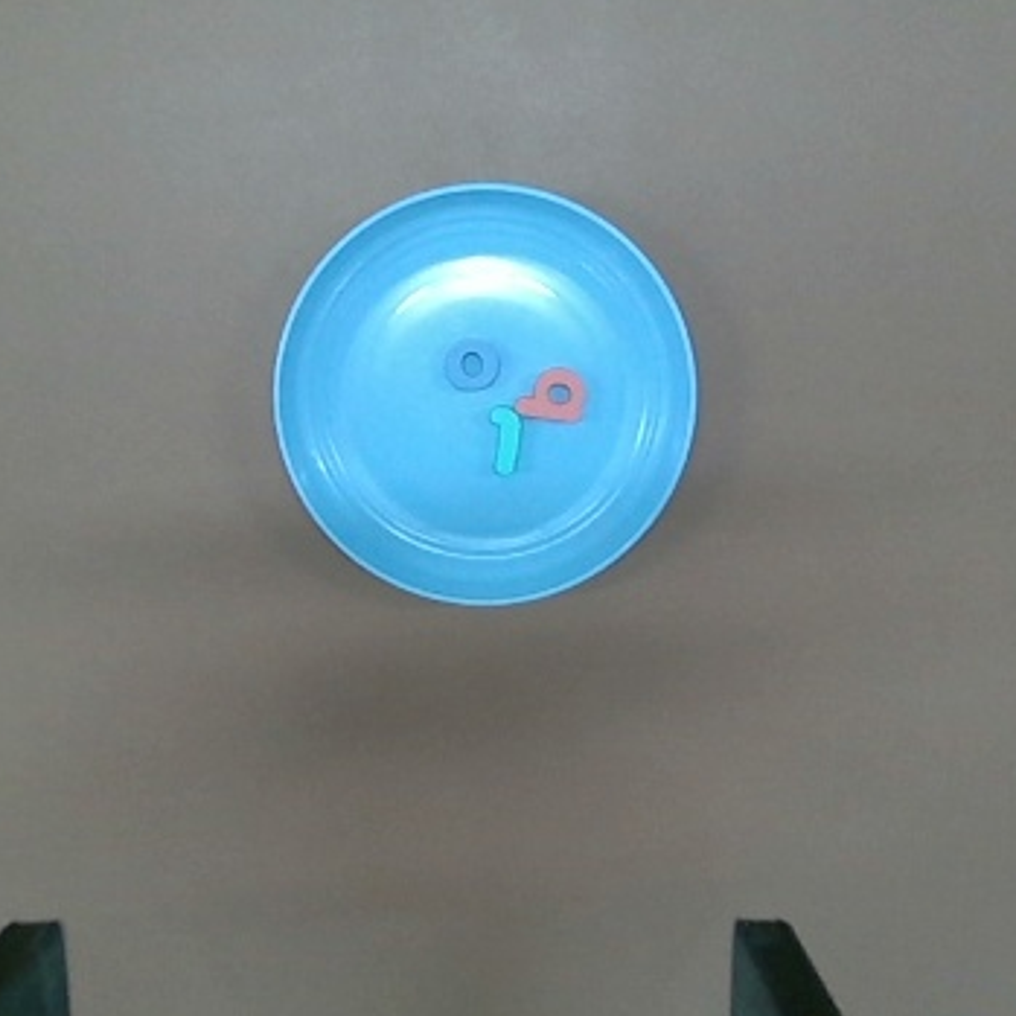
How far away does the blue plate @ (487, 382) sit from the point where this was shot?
Somewhere near 54.3 centimeters.
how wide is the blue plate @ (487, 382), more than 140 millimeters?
Yes
